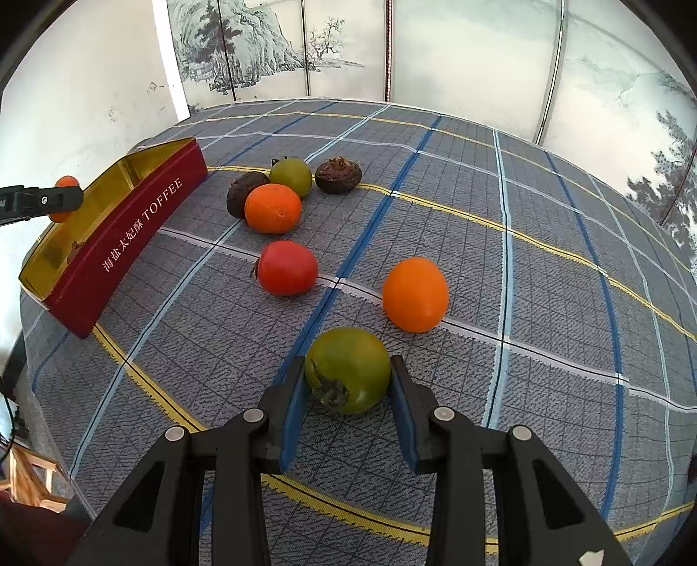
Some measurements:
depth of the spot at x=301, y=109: 0.41 m
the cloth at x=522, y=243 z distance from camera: 0.18 m
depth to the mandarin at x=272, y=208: 0.17 m
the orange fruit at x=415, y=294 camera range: 0.12 m
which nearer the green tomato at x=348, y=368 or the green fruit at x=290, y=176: the green tomato
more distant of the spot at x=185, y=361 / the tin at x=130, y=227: the tin at x=130, y=227
